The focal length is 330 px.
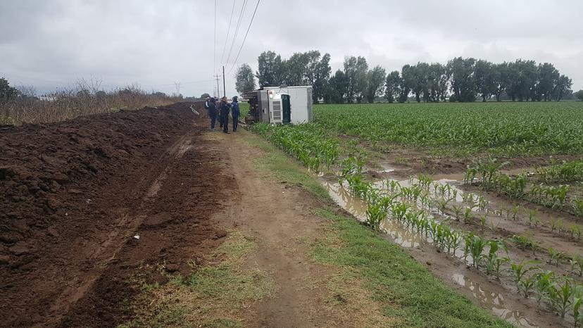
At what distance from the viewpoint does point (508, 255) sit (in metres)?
4.65

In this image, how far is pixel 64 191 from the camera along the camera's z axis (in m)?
6.17

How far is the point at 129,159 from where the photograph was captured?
9.84 meters

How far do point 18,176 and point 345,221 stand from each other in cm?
566

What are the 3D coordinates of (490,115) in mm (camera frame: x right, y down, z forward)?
(15840, -3897, 26281)

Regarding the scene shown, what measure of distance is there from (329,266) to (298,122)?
16970mm

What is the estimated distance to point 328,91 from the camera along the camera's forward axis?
78750 mm

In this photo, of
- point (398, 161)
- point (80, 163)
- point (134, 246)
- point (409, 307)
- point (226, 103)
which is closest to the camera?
point (409, 307)

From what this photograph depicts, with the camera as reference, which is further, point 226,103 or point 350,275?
point 226,103

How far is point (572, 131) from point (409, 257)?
1428cm

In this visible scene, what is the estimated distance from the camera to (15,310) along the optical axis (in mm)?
3193

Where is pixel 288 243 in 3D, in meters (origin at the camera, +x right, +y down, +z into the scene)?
(-0.05, 1.16, 4.83)

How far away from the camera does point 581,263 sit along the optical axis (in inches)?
159

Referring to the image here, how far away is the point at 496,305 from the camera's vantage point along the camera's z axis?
3648mm

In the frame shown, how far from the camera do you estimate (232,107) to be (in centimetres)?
1841

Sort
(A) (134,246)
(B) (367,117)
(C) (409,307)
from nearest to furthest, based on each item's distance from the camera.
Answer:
(C) (409,307)
(A) (134,246)
(B) (367,117)

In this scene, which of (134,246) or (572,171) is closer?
(134,246)

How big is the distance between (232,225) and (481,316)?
3.61 meters

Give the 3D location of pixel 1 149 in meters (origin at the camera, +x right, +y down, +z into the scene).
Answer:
(-6.20, -0.31, 7.04)

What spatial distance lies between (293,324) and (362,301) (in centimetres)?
79

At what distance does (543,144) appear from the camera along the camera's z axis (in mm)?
12359

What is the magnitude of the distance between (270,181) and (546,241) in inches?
218

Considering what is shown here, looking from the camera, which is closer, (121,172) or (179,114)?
(121,172)
